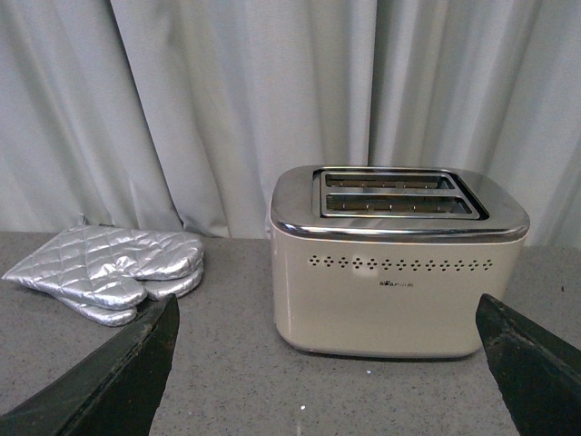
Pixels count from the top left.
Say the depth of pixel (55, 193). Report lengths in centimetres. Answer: 61.5
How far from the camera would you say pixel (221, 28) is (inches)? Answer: 19.2
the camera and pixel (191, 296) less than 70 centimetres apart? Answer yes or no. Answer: yes
